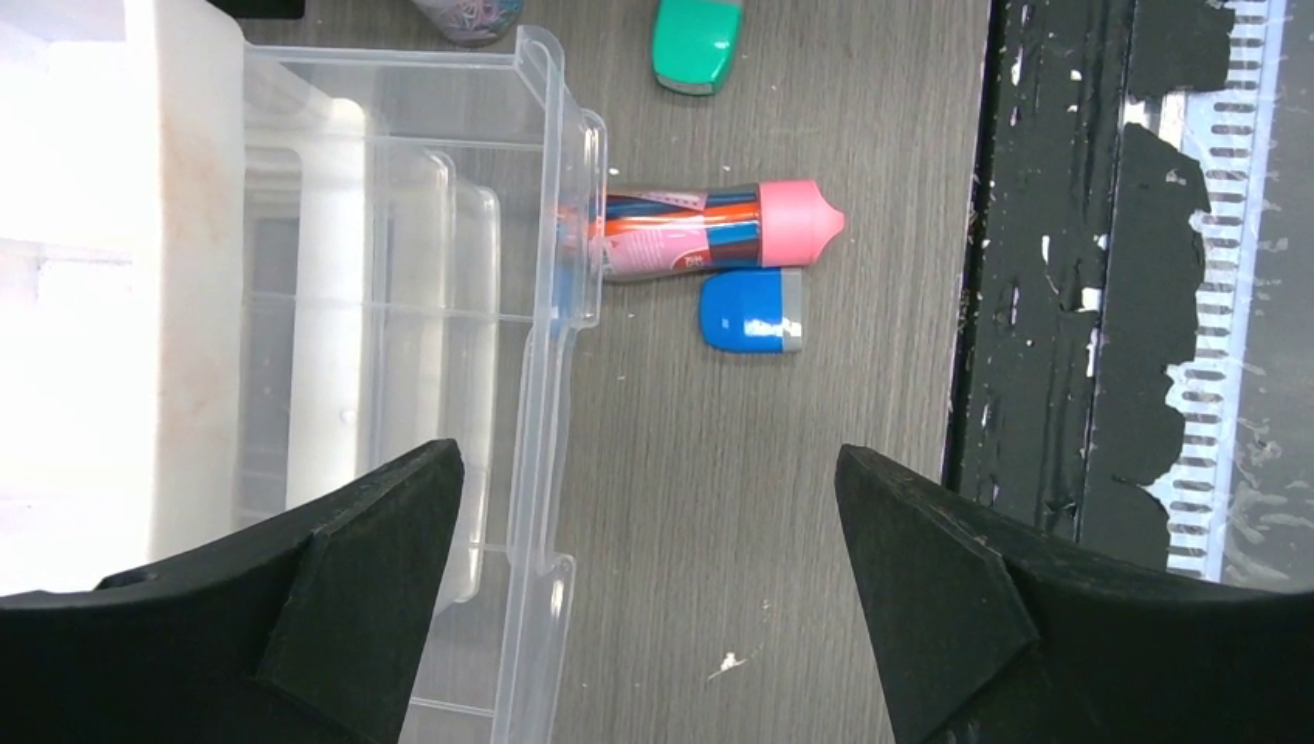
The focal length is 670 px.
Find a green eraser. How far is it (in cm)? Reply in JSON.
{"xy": [696, 34], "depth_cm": 34.5}
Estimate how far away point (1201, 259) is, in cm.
32.8
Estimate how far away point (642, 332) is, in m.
0.371
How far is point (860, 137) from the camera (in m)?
0.354
